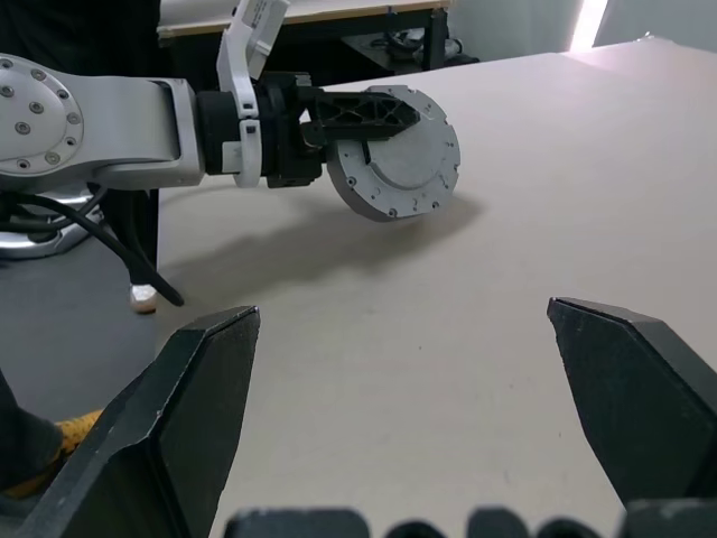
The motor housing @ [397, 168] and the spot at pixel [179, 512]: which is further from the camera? The motor housing @ [397, 168].
